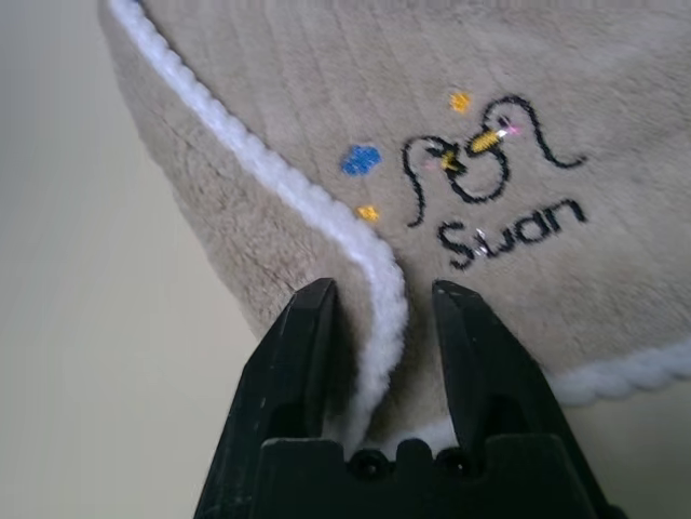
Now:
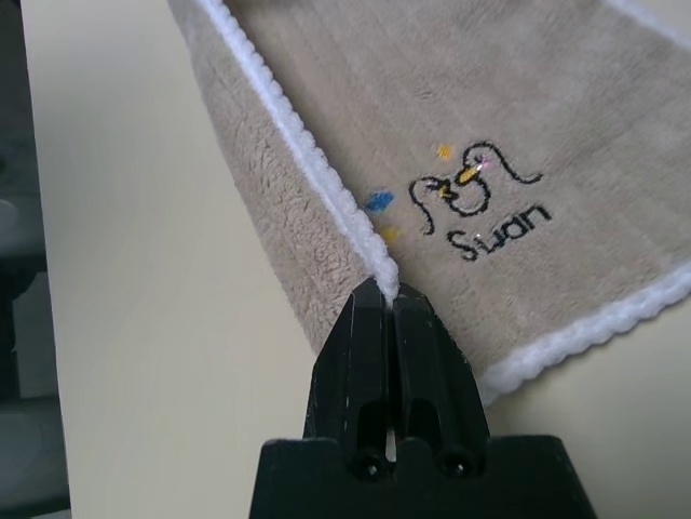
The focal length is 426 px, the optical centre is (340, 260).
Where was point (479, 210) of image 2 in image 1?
[491, 196]
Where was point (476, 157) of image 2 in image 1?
[502, 118]
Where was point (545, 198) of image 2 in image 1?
[584, 191]
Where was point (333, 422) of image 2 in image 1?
on the gripper
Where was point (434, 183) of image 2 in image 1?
[439, 146]
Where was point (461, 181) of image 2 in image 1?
[475, 150]
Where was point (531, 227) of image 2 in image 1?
[556, 230]
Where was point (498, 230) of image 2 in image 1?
[510, 229]
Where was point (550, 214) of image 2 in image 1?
[586, 215]
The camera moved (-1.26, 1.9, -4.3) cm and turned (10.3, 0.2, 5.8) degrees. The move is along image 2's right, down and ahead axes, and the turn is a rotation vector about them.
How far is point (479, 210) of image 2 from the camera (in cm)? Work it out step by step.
In image 1: (491, 196)
Lens distortion: small
With the camera's turn undone = (491, 196) rotated by (-10.3, -0.2, -5.8) degrees = (484, 258)
Parallax in y = 258 - 210 = 48 px
Pixels from centre = 258 - 260 = -2 px
Depth = (focal length * move down - pixels from centre * move ahead) / parallax = (426 * 1.9 - (-2) * (-4.3)) / 48 = (809.4 - 8.6) / 48 = 800.8 / 48 = 16.7 cm
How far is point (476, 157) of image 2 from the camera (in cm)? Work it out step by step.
In image 1: (502, 118)
Lens distortion: small
With the camera's turn undone = (502, 118) rotated by (-10.3, -0.2, -5.8) degrees = (482, 185)
Parallax in y = 185 - 157 = 28 px
Pixels from centre = 185 - 260 = -75 px
Depth = (focal length * move down - pixels from centre * move ahead) / parallax = (426 * 1.9 - (-75) * (-4.3)) / 28 = (809.4 - 322.5) / 28 = 486.9 / 28 = 17.4 cm
